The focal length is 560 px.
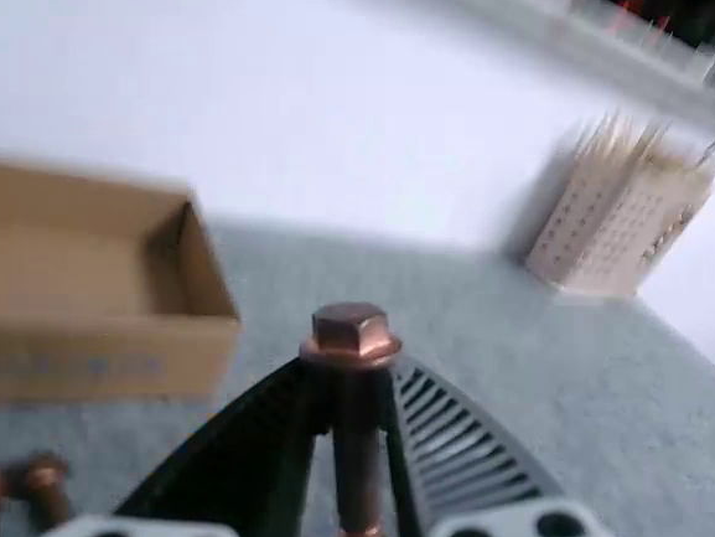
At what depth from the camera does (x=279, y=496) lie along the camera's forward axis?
0.087 m

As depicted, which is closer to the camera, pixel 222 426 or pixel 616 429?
pixel 222 426

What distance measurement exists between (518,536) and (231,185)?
0.423 metres

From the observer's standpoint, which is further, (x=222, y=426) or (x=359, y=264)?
(x=359, y=264)

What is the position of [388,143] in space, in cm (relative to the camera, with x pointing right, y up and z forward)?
(2.8, 11.3, 50.6)

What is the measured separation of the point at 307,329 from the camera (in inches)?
14.92

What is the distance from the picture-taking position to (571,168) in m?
0.629

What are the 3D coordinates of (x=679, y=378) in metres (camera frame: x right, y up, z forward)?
(0.321, -0.110, 0.553)

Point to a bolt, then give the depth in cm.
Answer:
[352, 337], 11.7 cm

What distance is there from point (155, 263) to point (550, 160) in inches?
17.07

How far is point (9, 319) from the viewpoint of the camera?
0.719ft

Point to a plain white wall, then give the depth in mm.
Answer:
(279, 88), 435 mm

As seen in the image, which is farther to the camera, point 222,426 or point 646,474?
point 646,474

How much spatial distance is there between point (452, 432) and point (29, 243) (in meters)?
0.326

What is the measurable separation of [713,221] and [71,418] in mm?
843

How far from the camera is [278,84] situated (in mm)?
433

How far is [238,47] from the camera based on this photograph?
40.5 cm

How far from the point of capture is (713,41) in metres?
0.689

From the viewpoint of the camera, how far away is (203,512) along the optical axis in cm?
8.2
